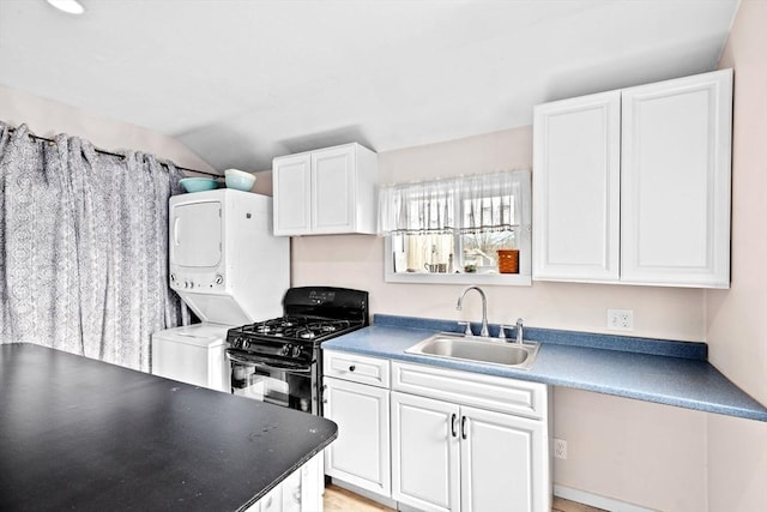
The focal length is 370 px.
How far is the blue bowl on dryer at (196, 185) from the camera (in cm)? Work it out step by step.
Edges: (180, 185), (217, 181)
Real span ≈ 29.9 cm
Apparent span = √((217 - 180)² + (185 - 181)²) = 37 px
Depth = focal length · real span / apparent span = 370 · 29.9 / 37 = 299.0 cm
